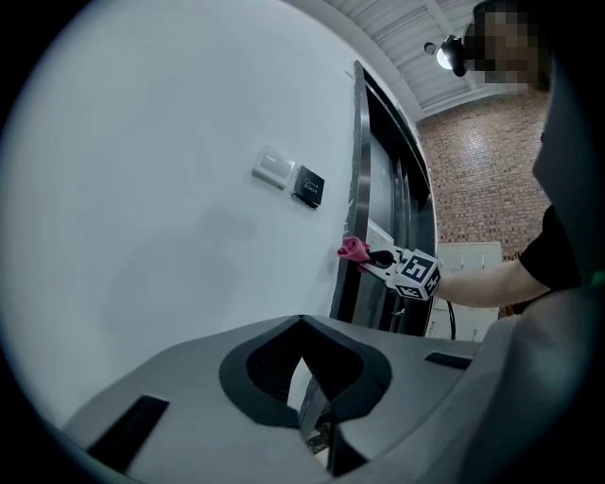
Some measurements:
Query: Report the depth value at the cloth at pixel 352,249.
A. 21.2 centimetres
B. 12.6 centimetres
C. 35.5 centimetres
Result: C.
Query: Estimate the camera's range to the spot at pixel 193,271.
A. 11.2 centimetres
B. 39.9 centimetres
C. 21.2 centimetres
D. 75.1 centimetres
Result: C.
Query: Let me check the distance from the cloth at pixel 352,249 to the spot at pixel 182,170.
A. 41.1 centimetres
B. 27.0 centimetres
C. 17.8 centimetres
Result: A.
Query: What's the range from the camera to the spot at pixel 185,179?
A. 33.1 centimetres
B. 20.8 centimetres
C. 83.9 centimetres
D. 52.7 centimetres
Result: B.
Query: If you stretched a string from the spot at pixel 263,212 straight to the spot at pixel 313,313, how long would it be?
A. 13.2 centimetres
B. 28.4 centimetres
C. 6.1 centimetres
Result: B.
Query: Relative to the camera, is the spot at pixel 182,170 farther off than the spot at pixel 389,165?
A. No
B. Yes
Result: A.
Query: What depth would a depth sensor at the camera report for the spot at pixel 313,313?
A. 60.9 centimetres
B. 35.0 centimetres
Result: B.
Query: i need the depth for the spot at pixel 238,269
A. 25.8 centimetres
B. 12.5 centimetres
C. 53.3 centimetres
Result: A.
